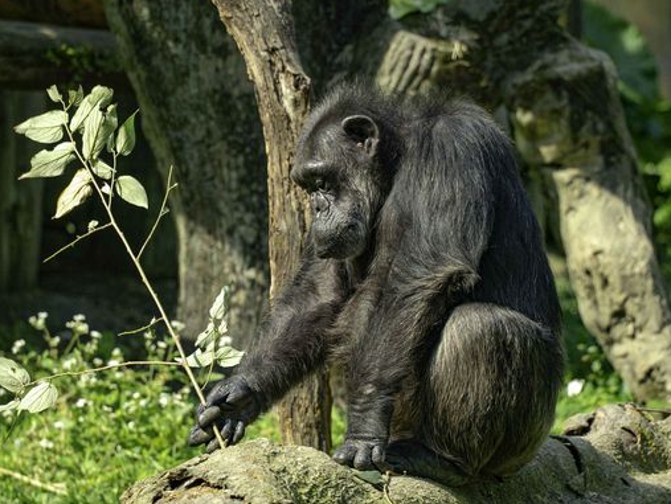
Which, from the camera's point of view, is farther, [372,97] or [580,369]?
[580,369]

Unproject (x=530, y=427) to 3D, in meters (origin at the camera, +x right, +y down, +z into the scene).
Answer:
(0.90, 0.82, 10.71)

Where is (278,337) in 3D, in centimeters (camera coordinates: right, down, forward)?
(-29, 45, 1194)

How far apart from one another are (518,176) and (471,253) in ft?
3.26

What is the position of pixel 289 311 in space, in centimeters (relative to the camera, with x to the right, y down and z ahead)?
(-24, 31, 1202)

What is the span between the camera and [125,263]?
79.4ft

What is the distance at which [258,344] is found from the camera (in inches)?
470

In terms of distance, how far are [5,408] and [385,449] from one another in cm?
172

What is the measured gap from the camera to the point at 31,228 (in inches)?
865

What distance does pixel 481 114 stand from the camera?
1168 cm

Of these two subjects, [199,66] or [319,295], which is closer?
[319,295]

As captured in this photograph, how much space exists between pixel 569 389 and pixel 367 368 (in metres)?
5.67

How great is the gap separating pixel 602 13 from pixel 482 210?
24293 millimetres

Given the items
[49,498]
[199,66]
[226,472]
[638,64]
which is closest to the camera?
[226,472]

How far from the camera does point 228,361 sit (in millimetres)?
11254

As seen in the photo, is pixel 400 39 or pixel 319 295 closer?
pixel 319 295

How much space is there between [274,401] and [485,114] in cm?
181

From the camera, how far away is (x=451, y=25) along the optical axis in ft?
58.1

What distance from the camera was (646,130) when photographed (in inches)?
1244

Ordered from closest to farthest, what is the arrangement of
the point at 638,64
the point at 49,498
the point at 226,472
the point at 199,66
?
the point at 226,472
the point at 49,498
the point at 199,66
the point at 638,64

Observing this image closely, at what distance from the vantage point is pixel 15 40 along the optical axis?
18.8 metres

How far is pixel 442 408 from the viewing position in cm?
1069

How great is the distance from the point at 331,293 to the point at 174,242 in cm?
1229
